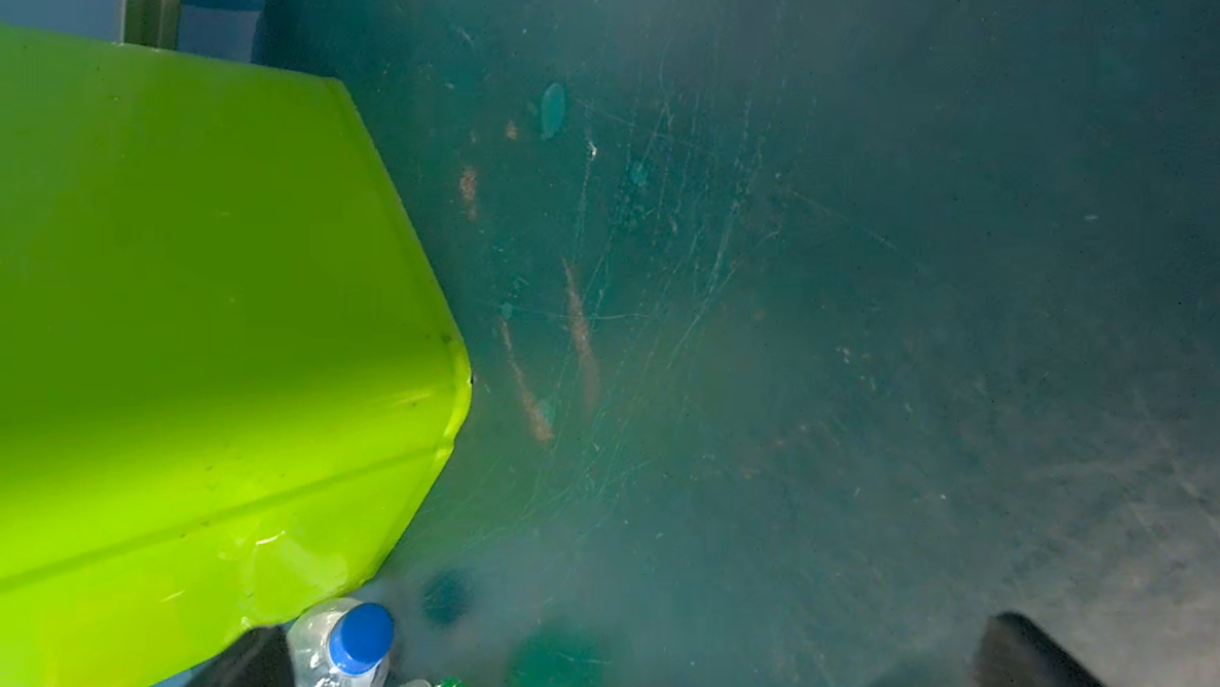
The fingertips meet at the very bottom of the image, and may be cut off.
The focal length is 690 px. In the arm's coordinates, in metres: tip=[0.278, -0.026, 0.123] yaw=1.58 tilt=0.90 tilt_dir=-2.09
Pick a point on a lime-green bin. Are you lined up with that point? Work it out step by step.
Lime-green bin: pixel (46, 337)
Spot straight below the gripper: (934, 458)
Gap right in the picture ≈ -0.229 m
Gap up in the picture ≈ 0.018 m
Picture right, in the arm's axes = (cos(yaw), sin(yaw)) = (cos(1.58), sin(1.58)) = (-0.009, 1.000)
Picture up, in the arm's axes = (-sin(yaw), cos(yaw)) = (-1.000, -0.009)
Move = gap right * picture right + gap up * picture up = -0.229 * (-0.009, 1.000) + 0.018 * (-1.000, -0.009) = (-0.016, -0.229) m
Goal = tip + move = (0.278, -0.026) + (-0.016, -0.229) = (0.262, -0.255) m
Distance to move = sqrt((-0.016)^2 + (-0.229)^2) = 0.230 m
Lined up (within 0.02 m)? 0.230 >= 0.02, so no
